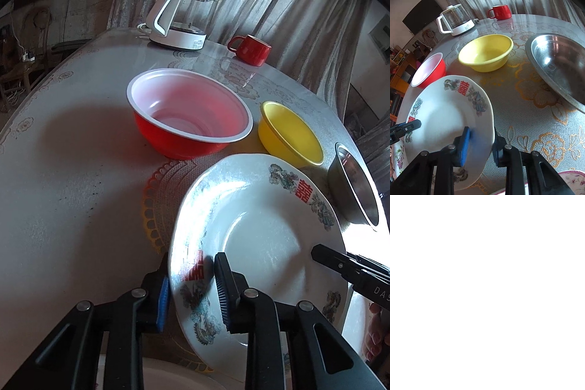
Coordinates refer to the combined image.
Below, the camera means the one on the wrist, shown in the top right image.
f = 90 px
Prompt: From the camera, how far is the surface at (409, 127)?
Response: 0.12m

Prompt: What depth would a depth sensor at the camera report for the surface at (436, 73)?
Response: 0.18m

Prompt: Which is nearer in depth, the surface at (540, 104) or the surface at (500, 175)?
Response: the surface at (500, 175)

